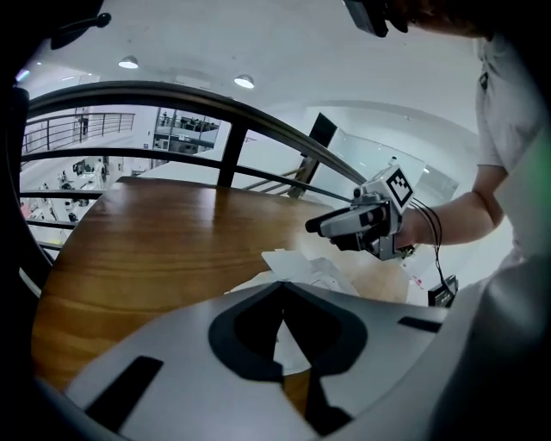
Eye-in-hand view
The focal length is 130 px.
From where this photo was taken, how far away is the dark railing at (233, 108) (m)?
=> around 0.3 metres
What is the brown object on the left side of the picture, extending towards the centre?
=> It is a wooden tabletop with a smooth, glossy finish.
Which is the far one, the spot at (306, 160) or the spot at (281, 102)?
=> the spot at (281, 102)
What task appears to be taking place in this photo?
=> The gripper appears to be handling a white, crumpled-looking item on a wooden surface.
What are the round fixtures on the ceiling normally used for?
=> Lighting the room
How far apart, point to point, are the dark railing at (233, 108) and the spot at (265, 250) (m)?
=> around 0.5 metres
